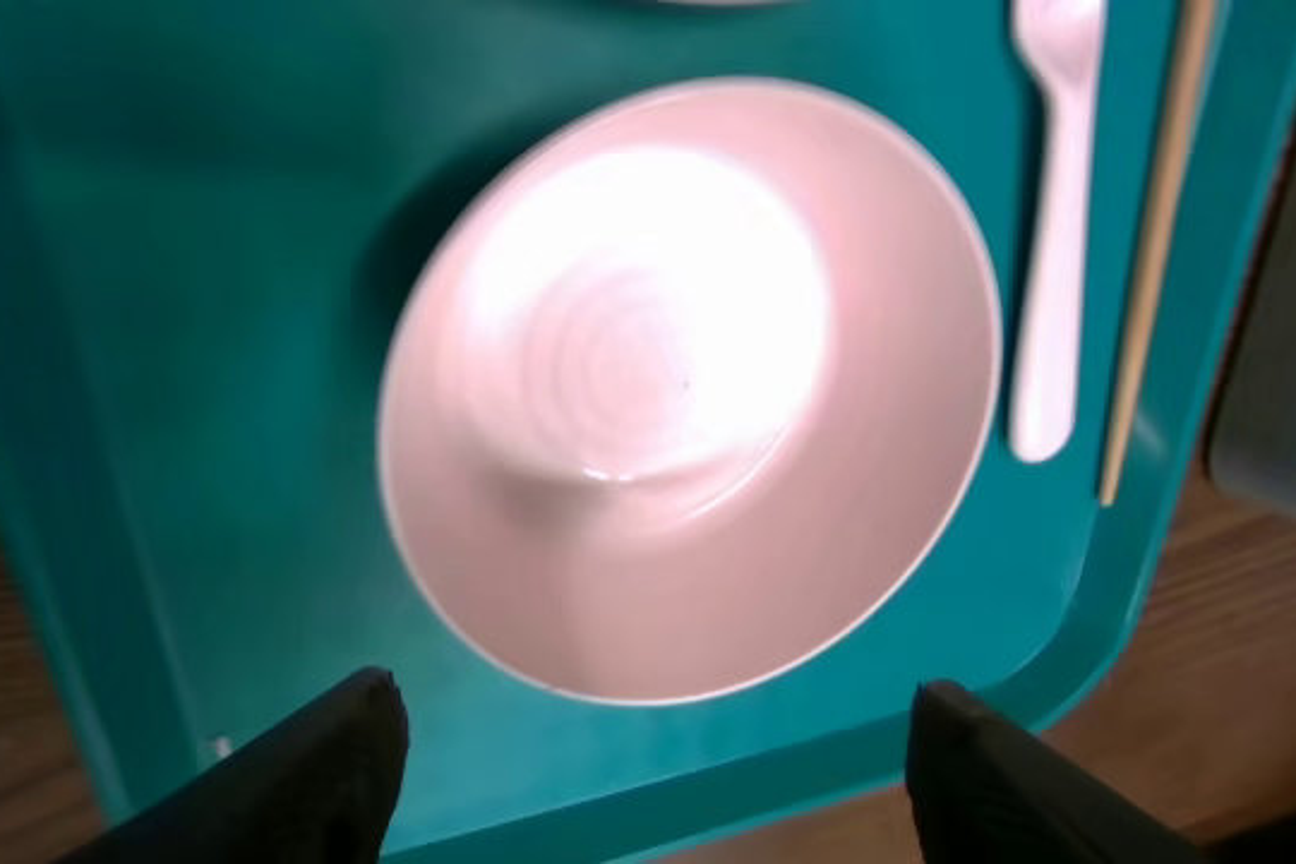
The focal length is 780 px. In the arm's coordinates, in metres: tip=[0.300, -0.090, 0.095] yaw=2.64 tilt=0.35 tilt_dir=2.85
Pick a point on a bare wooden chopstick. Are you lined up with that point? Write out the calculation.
Bare wooden chopstick: pixel (1150, 277)
Spot straight below the gripper: (522, 443)
Error right in the picture ≈ 0.184 m
Error up in the picture ≈ 0.026 m
Picture right, in the arm's axes = (cos(yaw), sin(yaw)) = (cos(2.64), sin(2.64)) = (-0.877, 0.481)
Picture up, in the arm's axes = (-sin(yaw), cos(yaw)) = (-0.481, -0.877)
Move = error right × picture right + error up × picture up = 0.184 × (-0.877, 0.481) + 0.026 × (-0.481, -0.877) = (-0.174, 0.066) m
Target = tip + move = (0.300, -0.090) + (-0.174, 0.066) = (0.126, -0.024) m
Distance to move = √((-0.174)² + 0.066²) = 0.186 m
Lined up (within 0.02 m)? 0.186 ≥ 0.02, so no
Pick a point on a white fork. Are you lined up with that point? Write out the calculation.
White fork: pixel (1059, 51)
Spot straight below the gripper: (522, 443)
Error right in the picture ≈ 0.132 m
Error up in the picture ≈ 0.083 m
Picture right, in the arm's axes = (cos(yaw), sin(yaw)) = (cos(2.64), sin(2.64)) = (-0.877, 0.481)
Picture up, in the arm's axes = (-sin(yaw), cos(yaw)) = (-0.481, -0.877)
Move = error right × picture right + error up × picture up = 0.132 × (-0.877, 0.481) + 0.083 × (-0.481, -0.877) = (-0.156, -0.009) m
Target = tip + move = (0.300, -0.090) + (-0.156, -0.009) = (0.144, -0.099) m
Distance to move = √((-0.156)² + (-0.009)²) = 0.156 m
Lined up (within 0.02 m)? 0.156 ≥ 0.02, so no
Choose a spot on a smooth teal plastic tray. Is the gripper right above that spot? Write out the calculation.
Smooth teal plastic tray: pixel (190, 169)
Spot straight below the gripper: (522, 443)
Error right in the picture ≈ -0.056 m
Error up in the picture ≈ 0.057 m
Picture right, in the arm's axes = (cos(yaw), sin(yaw)) = (cos(2.64), sin(2.64)) = (-0.877, 0.481)
Picture up, in the arm's axes = (-sin(yaw), cos(yaw)) = (-0.481, -0.877)
Move = error right × picture right + error up × picture up = -0.056 × (-0.877, 0.481) + 0.057 × (-0.481, -0.877) = (0.022, -0.077) m
Target = tip + move = (0.300, -0.090) + (0.022, -0.077) = (0.322, -0.167) m
Distance to move = √(0.022² + (-0.077)²) = 0.080 m
Lined up (within 0.02 m)? 0.080 ≥ 0.02, so no
